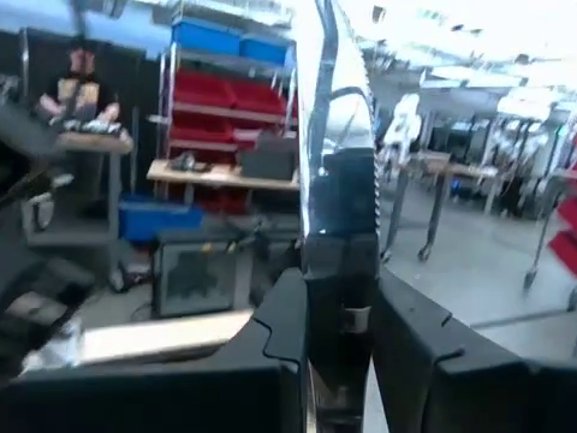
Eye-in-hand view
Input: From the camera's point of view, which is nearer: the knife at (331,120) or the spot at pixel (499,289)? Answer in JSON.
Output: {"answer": "knife at (331,120)"}
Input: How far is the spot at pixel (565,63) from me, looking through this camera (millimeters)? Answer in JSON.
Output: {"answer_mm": 4498}
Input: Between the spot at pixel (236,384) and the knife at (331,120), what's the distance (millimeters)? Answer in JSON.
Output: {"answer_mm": 71}
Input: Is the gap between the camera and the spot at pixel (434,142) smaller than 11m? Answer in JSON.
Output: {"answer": true}
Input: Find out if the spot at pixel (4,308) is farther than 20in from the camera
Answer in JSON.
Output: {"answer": false}
